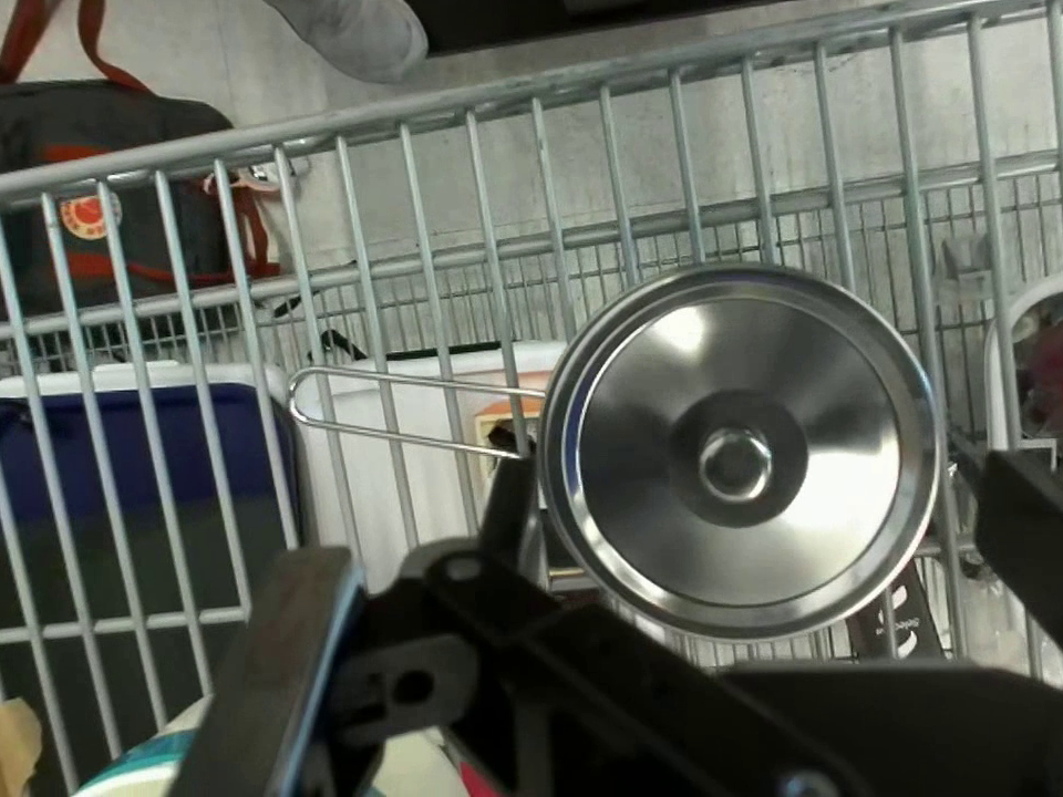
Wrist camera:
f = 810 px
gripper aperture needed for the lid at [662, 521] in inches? Approx. 4.3 inches
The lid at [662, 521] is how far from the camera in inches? Approx. 9.0 inches
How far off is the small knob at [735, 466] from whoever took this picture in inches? Approx. 8.8 inches
